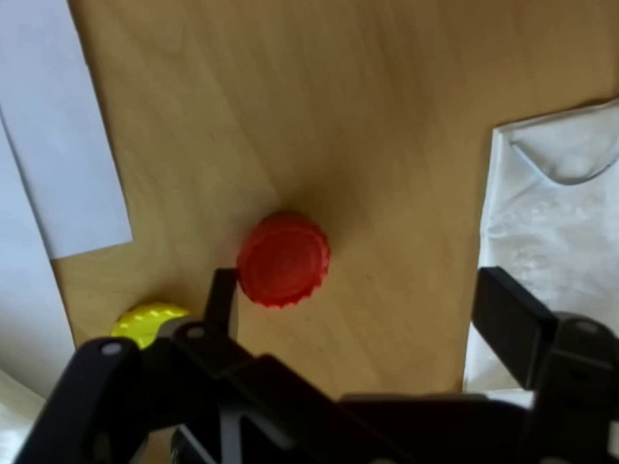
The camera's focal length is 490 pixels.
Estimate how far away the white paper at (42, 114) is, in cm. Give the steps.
Actual size ≈ 2.3 cm
Endpoints: (5, 125), (96, 100)
Size in the image = sqrt((96 - 5)^2 + (125 - 100)^2) = 94 px
Depth = focal length * actual size / size in the image = 490 * 2.3 / 94 = 12.0 cm
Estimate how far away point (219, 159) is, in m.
0.146
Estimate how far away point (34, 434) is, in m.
0.085
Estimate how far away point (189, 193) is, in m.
0.148
